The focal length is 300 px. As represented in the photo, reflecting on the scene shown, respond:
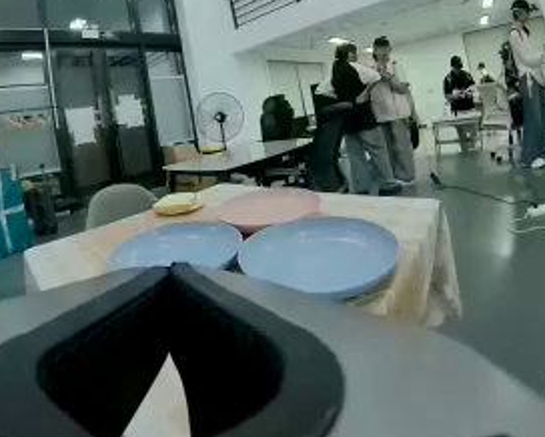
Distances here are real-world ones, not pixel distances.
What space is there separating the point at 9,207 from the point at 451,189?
164.73 inches

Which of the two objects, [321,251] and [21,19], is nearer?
[321,251]

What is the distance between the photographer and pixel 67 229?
9.882 ft

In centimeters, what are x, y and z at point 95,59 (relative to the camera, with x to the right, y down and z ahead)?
(-256.6, -228.1, 351.3)

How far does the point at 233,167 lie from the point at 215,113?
3038mm

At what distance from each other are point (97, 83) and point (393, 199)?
175.19 inches

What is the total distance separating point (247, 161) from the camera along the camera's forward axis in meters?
1.828

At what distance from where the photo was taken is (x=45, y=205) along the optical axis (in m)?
2.765

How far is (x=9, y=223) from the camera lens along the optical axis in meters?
2.191

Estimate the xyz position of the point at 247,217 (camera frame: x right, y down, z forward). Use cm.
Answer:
(-5.8, -0.1, 74.2)

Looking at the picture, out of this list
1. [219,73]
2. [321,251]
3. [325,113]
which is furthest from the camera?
[219,73]

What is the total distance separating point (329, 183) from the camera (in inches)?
74.86

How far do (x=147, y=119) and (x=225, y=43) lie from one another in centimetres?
233.6

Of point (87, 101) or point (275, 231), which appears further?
point (87, 101)

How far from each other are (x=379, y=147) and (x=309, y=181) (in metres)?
1.561

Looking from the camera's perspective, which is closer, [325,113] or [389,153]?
[325,113]

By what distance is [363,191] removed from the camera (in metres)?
3.227

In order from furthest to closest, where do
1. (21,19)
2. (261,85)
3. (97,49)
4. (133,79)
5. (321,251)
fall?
(261,85), (133,79), (97,49), (21,19), (321,251)

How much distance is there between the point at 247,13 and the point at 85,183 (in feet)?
14.609

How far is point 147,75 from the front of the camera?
4293 mm

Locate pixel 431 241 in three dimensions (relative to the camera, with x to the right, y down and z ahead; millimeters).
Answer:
(304, 54, 606)

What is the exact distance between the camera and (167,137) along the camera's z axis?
16.040 feet

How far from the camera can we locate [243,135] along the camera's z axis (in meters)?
5.928
